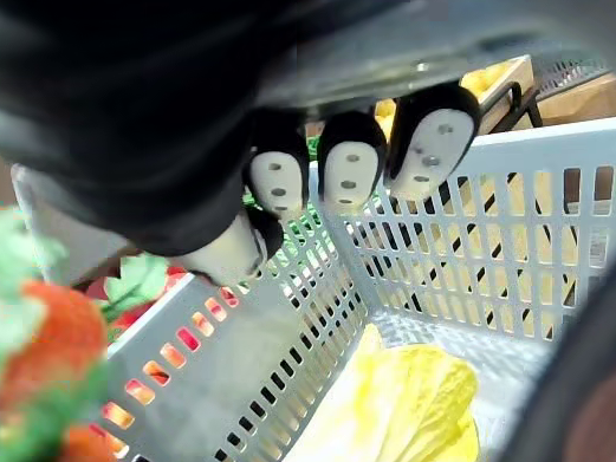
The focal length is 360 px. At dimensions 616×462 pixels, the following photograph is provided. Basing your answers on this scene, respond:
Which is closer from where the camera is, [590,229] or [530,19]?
[530,19]

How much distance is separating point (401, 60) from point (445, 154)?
0.037 metres

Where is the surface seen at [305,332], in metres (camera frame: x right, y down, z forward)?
(-0.002, 0.093, 0.328)

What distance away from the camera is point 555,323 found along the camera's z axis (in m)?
0.278

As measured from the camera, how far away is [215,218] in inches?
3.07

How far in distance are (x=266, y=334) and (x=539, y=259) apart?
0.211 m

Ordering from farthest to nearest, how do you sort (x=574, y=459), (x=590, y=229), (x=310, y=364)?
(x=310, y=364), (x=590, y=229), (x=574, y=459)

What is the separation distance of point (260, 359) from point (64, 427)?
190 millimetres

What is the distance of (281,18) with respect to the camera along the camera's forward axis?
0.062 meters

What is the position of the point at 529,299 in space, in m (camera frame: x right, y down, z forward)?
(0.166, 0.052, 0.279)

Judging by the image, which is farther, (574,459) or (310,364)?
(310,364)

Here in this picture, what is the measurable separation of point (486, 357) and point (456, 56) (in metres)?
0.303

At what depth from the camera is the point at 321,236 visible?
1.142ft

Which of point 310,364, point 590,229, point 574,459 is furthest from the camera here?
point 310,364

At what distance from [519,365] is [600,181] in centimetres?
15.5

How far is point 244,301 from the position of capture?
0.936ft

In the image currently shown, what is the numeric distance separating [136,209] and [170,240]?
0.49 inches

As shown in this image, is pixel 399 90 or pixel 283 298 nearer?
pixel 399 90

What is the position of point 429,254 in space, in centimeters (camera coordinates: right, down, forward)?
(10.2, 2.0, 30.6)

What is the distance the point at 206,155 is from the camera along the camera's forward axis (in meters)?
0.064

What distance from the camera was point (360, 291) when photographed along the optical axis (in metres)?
0.381

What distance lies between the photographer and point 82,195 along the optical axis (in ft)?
0.206

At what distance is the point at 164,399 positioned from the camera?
9.35 inches
